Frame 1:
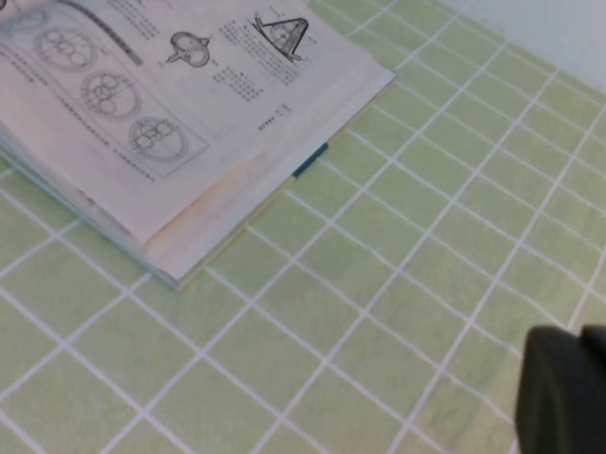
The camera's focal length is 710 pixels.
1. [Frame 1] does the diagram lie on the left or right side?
left
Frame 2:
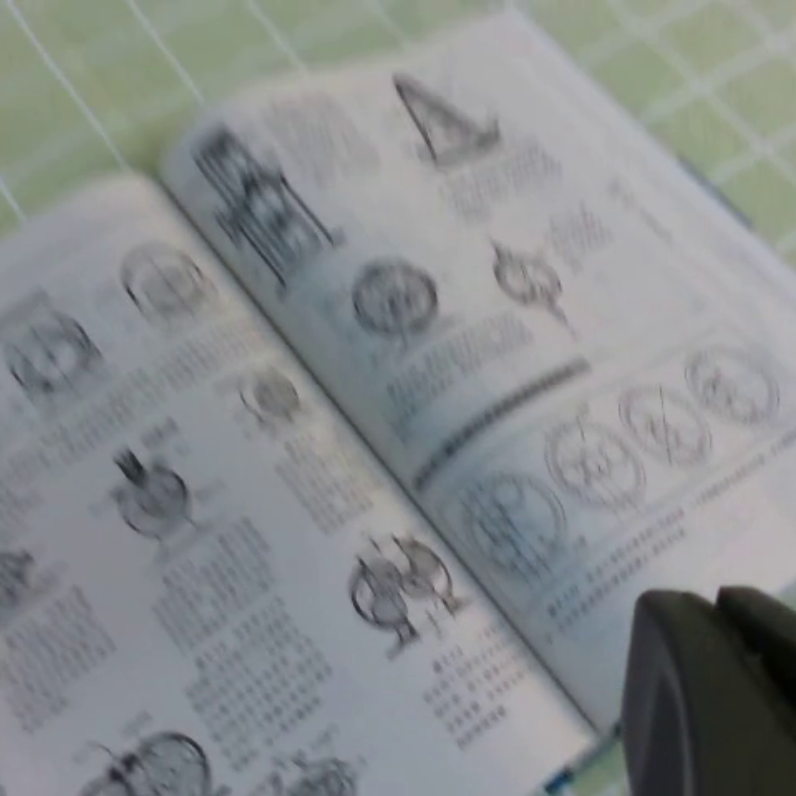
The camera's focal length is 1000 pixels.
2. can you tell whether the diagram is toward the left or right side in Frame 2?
right
